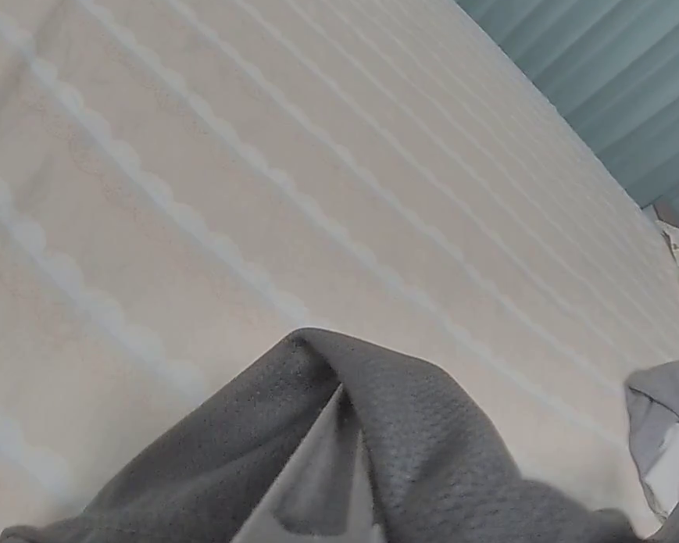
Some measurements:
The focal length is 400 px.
From the look of it, the spot at pixel (74, 80) is 22.7 cm from the camera.
For the spot at pixel (445, 87) versus the spot at pixel (44, 391), the deeper object is the spot at pixel (445, 87).
The range from the camera to the spot at pixel (407, 309) is 32.2 cm.
The distance from the camera to the spot at pixel (73, 172) is 21.1 cm.
Relative to the camera, the spot at pixel (350, 108) sits at a depth of 39.3 cm.
Looking through the camera, the spot at pixel (171, 281) is about 22.6 cm away.
As the crow flies, the spot at pixel (350, 108) to the spot at pixel (171, 281) is 26.3 cm.
